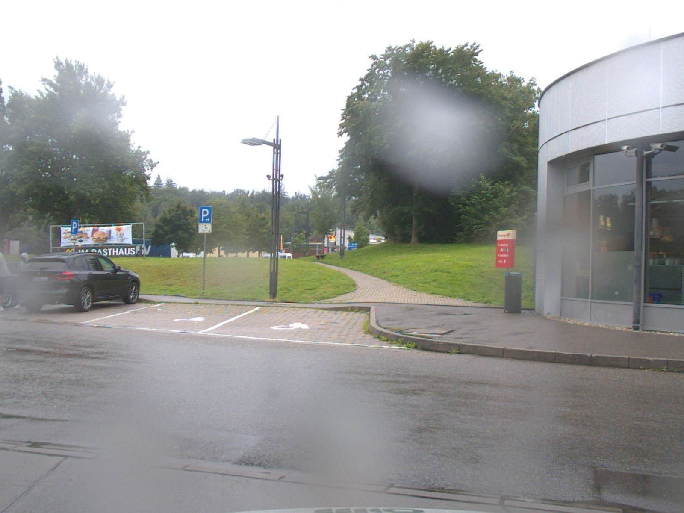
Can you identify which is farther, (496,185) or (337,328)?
(496,185)

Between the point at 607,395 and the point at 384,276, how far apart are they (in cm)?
2319

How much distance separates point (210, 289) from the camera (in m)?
27.3

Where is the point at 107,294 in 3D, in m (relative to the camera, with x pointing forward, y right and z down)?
(21.25, -7.25, 1.12)

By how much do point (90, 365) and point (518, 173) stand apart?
36512 mm

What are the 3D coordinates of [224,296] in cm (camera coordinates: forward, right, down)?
(2436, -417, 133)

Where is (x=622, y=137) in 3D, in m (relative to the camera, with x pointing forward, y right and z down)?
(14.17, 5.73, -2.31)

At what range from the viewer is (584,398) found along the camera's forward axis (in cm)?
775

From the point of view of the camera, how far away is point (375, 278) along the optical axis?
1201 inches

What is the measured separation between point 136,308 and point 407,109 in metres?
25.6

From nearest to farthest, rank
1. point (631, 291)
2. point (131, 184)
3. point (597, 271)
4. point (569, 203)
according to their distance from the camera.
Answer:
1. point (631, 291)
2. point (597, 271)
3. point (569, 203)
4. point (131, 184)

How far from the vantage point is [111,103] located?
167 feet

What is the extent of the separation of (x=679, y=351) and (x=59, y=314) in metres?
15.9

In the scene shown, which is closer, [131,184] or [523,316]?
[523,316]

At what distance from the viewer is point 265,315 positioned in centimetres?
1810

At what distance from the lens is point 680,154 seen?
1542 cm

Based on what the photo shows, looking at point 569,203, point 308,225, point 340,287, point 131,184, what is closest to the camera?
point 569,203

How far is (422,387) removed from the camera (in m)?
8.31

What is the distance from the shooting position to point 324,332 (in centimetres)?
1449

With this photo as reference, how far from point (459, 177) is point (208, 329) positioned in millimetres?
33790

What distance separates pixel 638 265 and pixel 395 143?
34.7 m

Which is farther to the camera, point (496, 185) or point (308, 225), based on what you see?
point (308, 225)

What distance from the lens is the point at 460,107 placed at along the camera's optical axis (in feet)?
135
